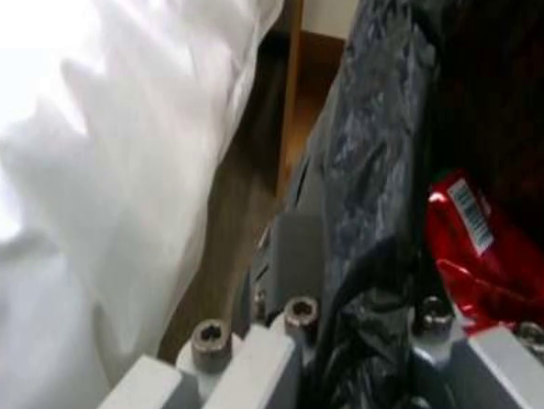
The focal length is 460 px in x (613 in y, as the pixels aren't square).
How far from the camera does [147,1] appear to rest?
25.8 centimetres

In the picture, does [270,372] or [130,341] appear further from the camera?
[130,341]

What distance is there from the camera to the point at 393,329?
91 mm

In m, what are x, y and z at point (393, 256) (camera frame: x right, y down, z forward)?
(0.025, 0.008, 0.092)

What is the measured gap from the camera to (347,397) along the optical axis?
0.090m

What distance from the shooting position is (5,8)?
0.581ft

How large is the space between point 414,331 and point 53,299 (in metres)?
0.140

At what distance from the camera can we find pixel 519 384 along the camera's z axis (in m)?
0.073

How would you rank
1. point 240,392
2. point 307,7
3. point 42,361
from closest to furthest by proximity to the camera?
point 240,392, point 42,361, point 307,7

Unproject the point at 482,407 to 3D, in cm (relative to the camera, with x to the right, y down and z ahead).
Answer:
(3.8, 2.7, 7.9)

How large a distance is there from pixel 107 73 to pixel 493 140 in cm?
18.2

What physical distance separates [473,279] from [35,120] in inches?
7.88

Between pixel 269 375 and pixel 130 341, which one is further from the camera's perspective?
pixel 130 341

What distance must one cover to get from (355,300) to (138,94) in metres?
0.177

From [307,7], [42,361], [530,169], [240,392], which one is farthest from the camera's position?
[307,7]

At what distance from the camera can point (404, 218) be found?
0.302 ft

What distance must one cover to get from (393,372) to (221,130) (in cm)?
26.9

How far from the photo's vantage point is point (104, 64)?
0.215m

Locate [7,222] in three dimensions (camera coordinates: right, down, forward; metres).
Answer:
(-0.090, 0.005, 0.160)

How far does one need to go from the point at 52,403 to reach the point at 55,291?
0.032 metres

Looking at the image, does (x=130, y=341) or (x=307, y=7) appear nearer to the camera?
(x=130, y=341)

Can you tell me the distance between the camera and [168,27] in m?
0.274

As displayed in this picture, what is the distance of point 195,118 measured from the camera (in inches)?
11.55
